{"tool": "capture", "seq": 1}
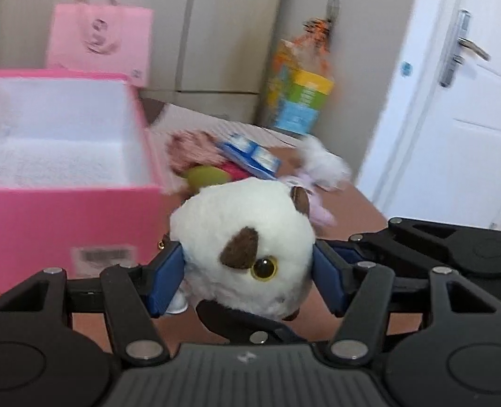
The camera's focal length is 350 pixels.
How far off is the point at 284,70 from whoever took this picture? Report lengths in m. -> 1.008 m
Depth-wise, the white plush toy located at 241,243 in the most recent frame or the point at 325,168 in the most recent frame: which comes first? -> the white plush toy located at 241,243 in the most recent frame
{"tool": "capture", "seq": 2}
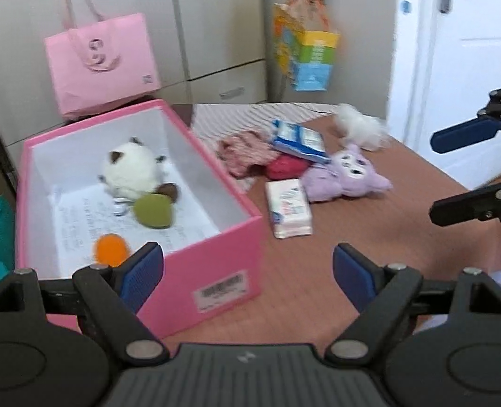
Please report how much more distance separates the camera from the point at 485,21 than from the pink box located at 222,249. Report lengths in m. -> 0.545 m
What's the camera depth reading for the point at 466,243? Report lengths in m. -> 0.375 m
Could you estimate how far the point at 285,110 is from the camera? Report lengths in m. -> 0.662 m
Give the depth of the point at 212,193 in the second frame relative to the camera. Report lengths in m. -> 0.372 m
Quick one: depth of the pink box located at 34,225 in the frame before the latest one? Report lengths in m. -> 0.214 m
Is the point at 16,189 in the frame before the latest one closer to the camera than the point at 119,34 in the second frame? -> yep
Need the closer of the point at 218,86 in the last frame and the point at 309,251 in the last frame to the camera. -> the point at 309,251 in the last frame
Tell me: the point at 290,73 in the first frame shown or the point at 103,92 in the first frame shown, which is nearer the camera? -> the point at 103,92 in the first frame shown
